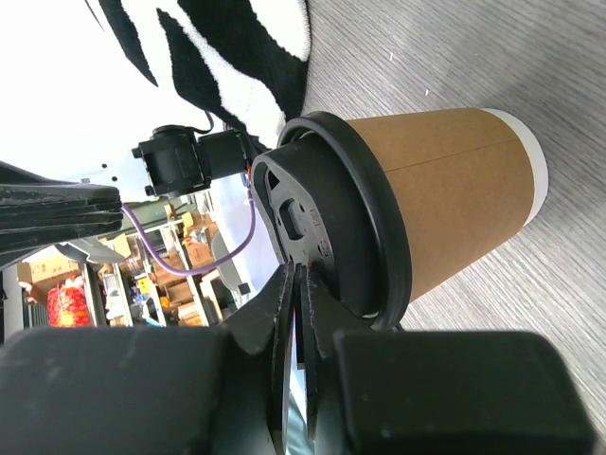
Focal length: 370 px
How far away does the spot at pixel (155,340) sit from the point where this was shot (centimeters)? I'd say 3 centimeters.
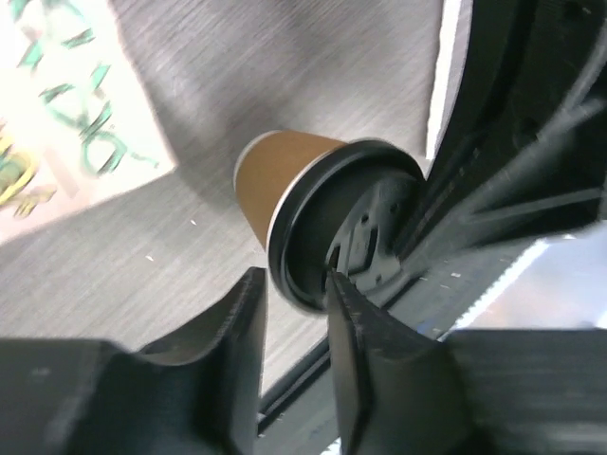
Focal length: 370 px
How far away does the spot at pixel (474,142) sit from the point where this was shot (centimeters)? I'd say 14 centimeters.
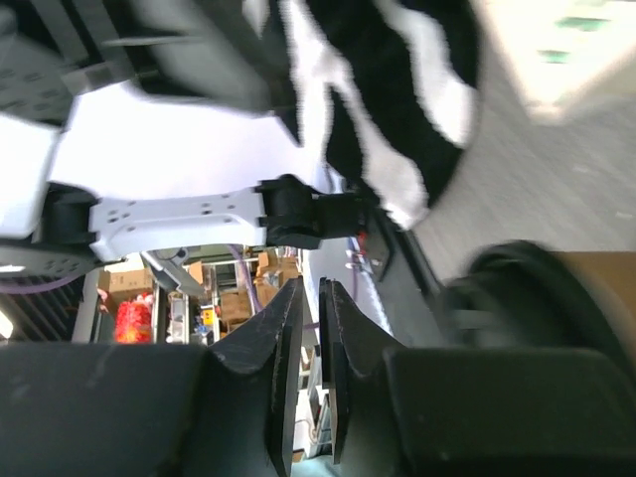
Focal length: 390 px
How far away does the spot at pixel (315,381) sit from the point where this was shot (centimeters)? I'd say 98 centimeters.
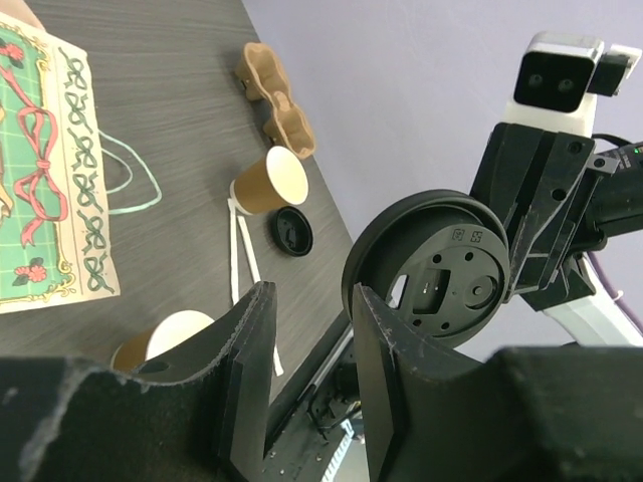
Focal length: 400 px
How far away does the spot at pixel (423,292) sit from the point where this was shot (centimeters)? I'd say 18 centimeters.
